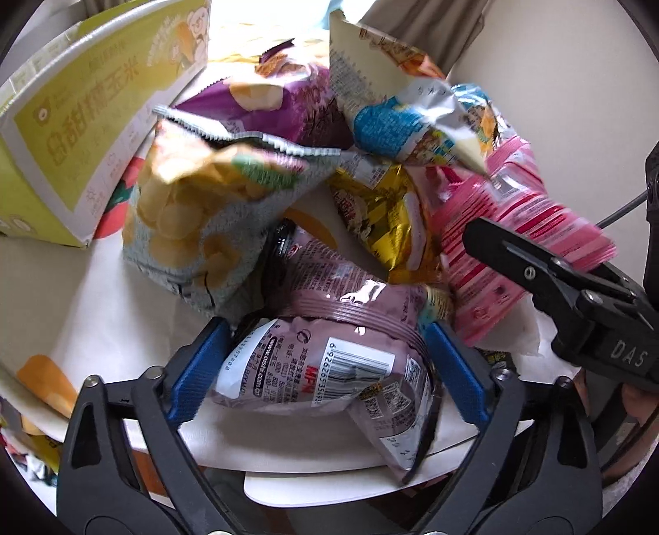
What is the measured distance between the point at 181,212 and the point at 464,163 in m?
0.12

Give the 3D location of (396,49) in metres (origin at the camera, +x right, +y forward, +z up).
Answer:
(0.037, 0.103, 0.113)

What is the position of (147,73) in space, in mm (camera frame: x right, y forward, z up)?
(-148, 125, 146)

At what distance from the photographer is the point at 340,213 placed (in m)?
0.17

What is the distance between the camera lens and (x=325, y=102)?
0.13 metres

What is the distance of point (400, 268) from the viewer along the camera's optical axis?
0.400ft

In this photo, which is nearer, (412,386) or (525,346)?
(412,386)

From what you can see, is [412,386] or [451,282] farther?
[451,282]

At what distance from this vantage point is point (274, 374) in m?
0.07

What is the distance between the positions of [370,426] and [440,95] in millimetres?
151

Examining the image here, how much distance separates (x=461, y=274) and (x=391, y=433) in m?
0.08

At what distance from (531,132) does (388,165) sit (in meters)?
0.87

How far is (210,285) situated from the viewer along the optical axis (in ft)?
0.32

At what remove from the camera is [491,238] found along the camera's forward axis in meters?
0.09

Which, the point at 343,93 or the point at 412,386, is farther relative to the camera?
the point at 343,93

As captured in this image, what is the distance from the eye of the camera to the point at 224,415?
0.10 meters

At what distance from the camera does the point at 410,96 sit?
0.11 meters

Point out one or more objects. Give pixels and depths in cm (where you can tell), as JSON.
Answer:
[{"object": "mauve bag", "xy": [330, 371], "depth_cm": 7.1}, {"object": "pale green chip bag", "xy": [198, 214], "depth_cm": 8.1}, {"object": "yellow-green carton", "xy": [82, 124]}, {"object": "pink bag", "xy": [475, 288], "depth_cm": 10.8}, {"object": "purple bag", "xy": [268, 99], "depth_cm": 11.7}, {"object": "gold bag", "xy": [379, 206], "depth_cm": 13.8}]
